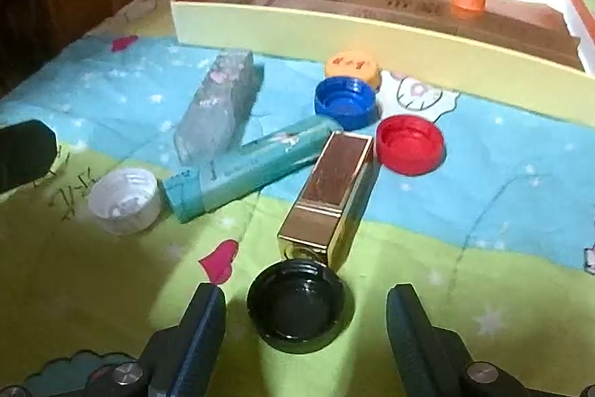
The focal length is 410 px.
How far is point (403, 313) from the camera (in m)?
0.100
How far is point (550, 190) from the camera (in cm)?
16.6
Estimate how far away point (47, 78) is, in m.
0.249
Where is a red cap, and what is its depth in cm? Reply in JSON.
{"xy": [411, 146], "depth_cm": 18.1}
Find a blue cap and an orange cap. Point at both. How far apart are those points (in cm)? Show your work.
Blue cap: pixel (344, 97), depth ≈ 20.9 cm
Orange cap: pixel (358, 65), depth ≈ 21.8 cm
Gap in the image plane ≈ 2.3 cm
Depth gap = 21.8 − 20.9 = 0.9 cm
Total distance = √(gap in the image plane² + depth gap²) = √(2.3² + 0.9²) = 2.5 cm
